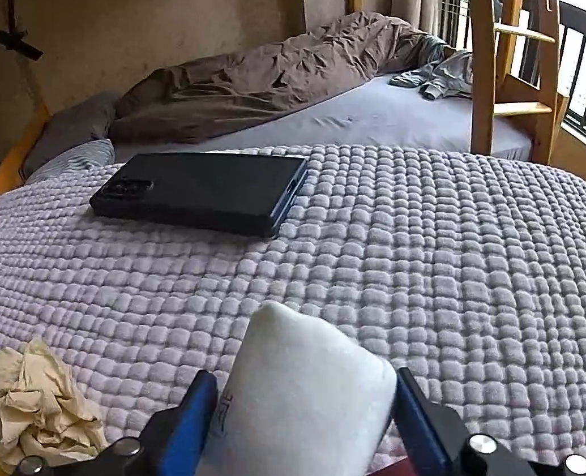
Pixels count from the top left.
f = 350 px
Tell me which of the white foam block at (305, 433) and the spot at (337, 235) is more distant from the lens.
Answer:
spot at (337, 235)
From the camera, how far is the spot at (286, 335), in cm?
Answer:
9.6
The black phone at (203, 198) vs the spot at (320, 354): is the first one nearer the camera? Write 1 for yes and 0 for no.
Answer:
0
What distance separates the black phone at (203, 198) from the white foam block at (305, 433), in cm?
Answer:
14.9
